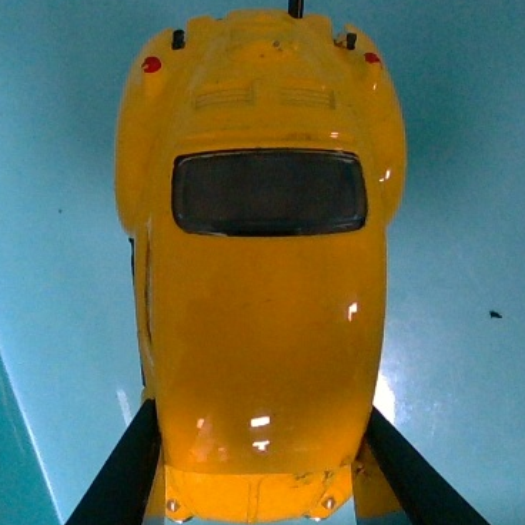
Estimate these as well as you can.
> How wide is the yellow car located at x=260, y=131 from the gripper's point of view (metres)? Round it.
0.04 metres.
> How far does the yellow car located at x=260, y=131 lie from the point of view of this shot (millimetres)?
77 millimetres.
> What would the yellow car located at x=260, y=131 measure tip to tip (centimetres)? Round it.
8 centimetres.
